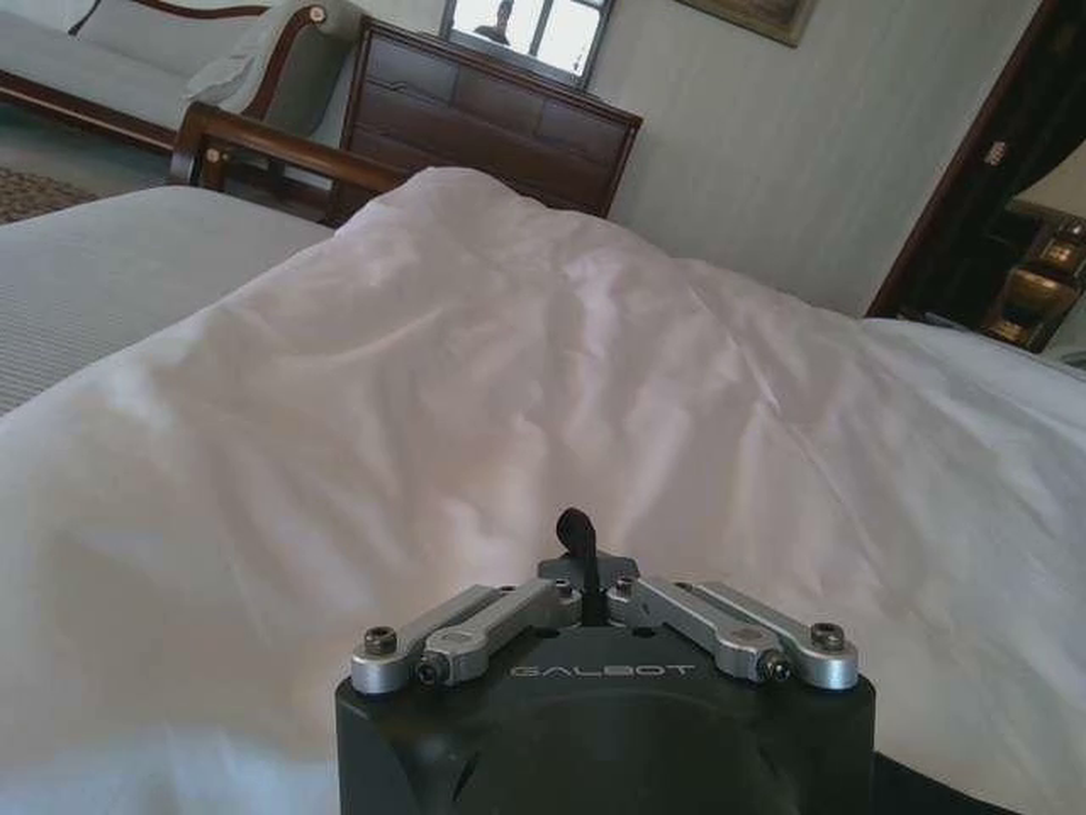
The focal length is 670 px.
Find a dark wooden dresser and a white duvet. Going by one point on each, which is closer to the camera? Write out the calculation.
Dark wooden dresser: at (431, 102), depth ≈ 268.5 cm
White duvet: at (363, 437), depth ≈ 34.5 cm
Comparison: 34.5 < 268.5
Closer to the camera: white duvet
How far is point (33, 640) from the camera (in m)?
0.169
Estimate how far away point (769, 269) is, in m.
3.493
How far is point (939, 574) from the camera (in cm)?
46.3
